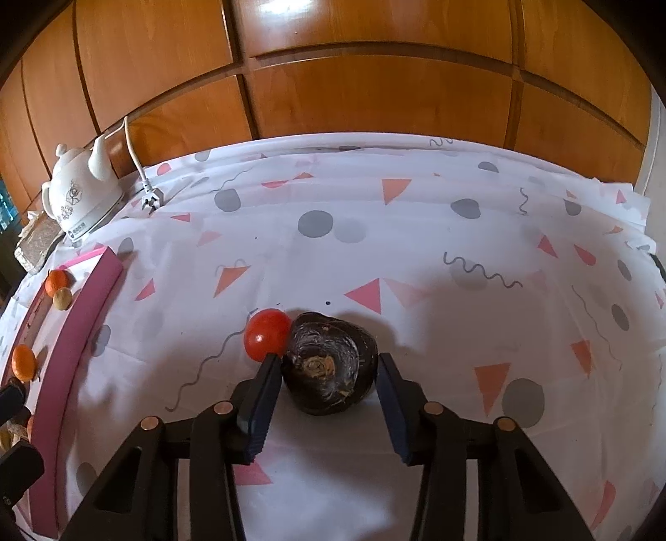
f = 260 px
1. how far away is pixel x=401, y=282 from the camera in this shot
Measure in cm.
16.8 cm.
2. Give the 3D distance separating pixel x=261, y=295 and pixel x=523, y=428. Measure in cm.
18.4 cm.
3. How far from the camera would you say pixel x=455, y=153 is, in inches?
10.6 in.
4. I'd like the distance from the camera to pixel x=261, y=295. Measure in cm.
17.1 cm.
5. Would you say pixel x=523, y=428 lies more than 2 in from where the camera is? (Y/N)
Y.
